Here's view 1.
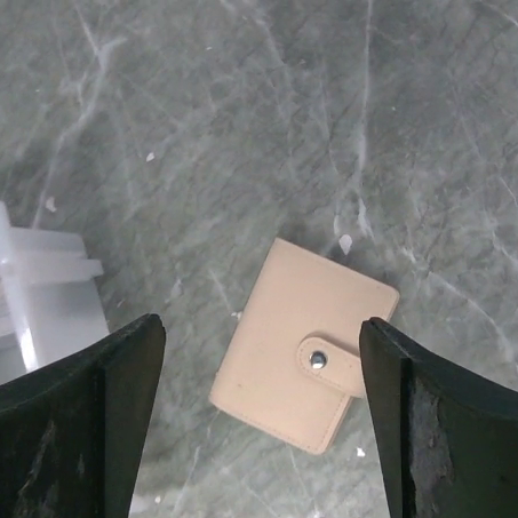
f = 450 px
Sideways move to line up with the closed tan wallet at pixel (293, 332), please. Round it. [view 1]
0.01 metres to the right
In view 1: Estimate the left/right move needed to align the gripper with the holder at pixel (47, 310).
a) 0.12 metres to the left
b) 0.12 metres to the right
a)
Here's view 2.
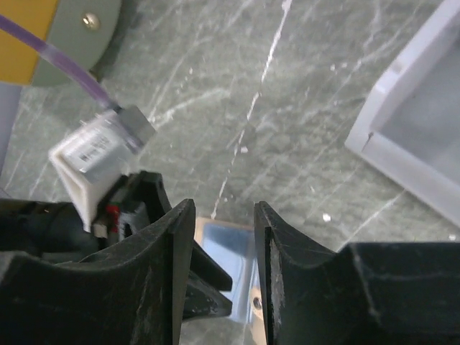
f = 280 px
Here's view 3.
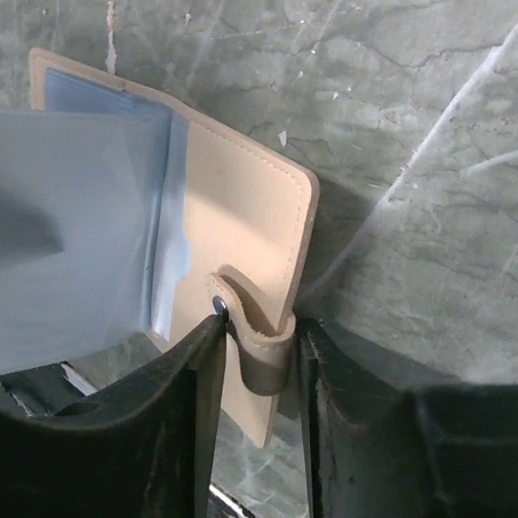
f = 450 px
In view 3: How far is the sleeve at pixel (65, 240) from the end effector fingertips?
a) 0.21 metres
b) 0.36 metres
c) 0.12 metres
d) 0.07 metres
d)
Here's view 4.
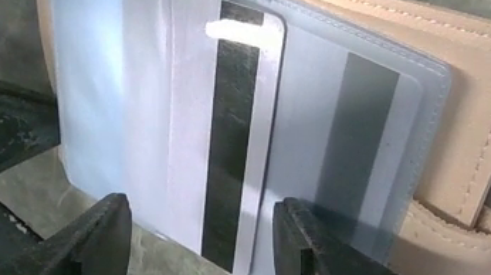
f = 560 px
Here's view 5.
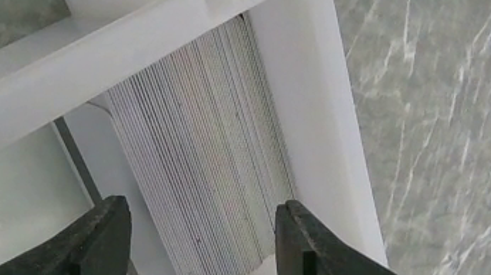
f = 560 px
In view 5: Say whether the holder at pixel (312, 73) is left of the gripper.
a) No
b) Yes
a)
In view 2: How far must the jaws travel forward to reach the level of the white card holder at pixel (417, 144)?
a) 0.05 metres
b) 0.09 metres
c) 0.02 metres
b)
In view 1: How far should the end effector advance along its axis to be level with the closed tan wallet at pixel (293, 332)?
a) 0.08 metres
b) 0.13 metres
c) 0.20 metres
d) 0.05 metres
d)
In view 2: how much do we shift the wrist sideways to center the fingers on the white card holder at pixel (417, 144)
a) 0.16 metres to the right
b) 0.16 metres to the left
a)
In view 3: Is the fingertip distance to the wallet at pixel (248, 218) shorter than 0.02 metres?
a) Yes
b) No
b)
